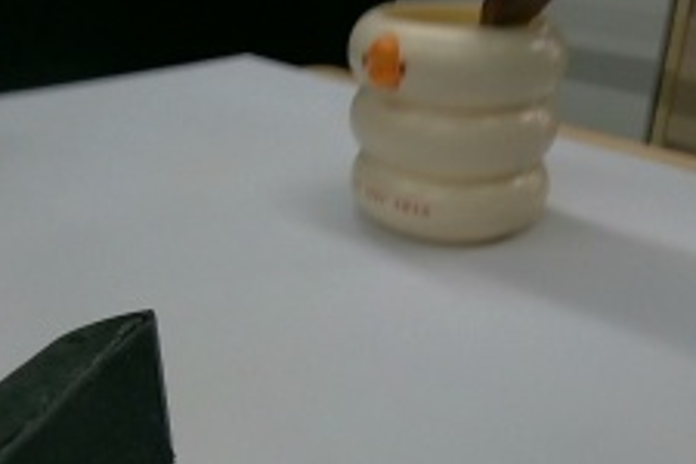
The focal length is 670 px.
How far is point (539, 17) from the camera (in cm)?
30.8
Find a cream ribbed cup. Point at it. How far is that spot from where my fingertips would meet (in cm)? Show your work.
Where the fingertips would meet: pixel (468, 332), depth ~ 11.2 cm
Cream ribbed cup: pixel (459, 125), depth ~ 29.4 cm
Ahead = object depth - fingertip depth = 29.4 - 11.2 = 18.2 cm
Right of the fingertips ~ 1.0 cm
Down from the fingertips ~ -8.0 cm
Total distance = sqrt(ahead**2 + right**2 + down**2) = sqrt(18.2**2 + 1.0**2 + (-8.0)**2) = 19.9 cm
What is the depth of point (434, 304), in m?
0.279
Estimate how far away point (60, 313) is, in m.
0.265
